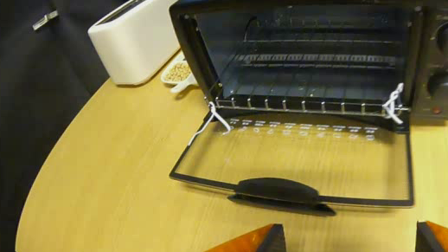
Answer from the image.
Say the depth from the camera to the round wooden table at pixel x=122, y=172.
~0.430 m.
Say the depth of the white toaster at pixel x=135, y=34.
~0.517 m.
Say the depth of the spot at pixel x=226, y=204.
~0.327 m.
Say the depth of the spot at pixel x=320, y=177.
~0.305 m.
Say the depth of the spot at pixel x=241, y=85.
~0.422 m.
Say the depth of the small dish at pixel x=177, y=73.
~0.543 m.
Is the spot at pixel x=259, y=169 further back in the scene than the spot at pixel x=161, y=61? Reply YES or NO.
NO.
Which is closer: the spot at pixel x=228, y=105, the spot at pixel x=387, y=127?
The spot at pixel x=387, y=127.
